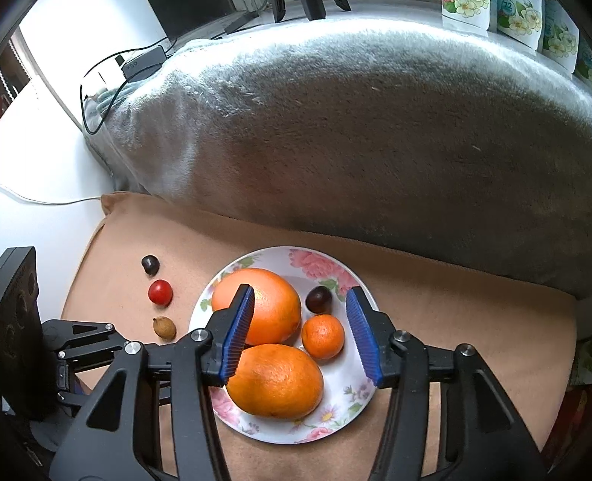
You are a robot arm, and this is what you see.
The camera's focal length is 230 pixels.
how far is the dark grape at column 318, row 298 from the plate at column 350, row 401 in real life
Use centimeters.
9.1
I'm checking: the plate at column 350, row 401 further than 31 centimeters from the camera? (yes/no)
No
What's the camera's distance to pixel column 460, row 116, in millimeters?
72
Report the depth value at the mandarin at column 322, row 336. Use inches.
6.5
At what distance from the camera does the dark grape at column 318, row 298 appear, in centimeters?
18.8
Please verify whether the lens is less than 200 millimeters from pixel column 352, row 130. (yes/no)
Yes
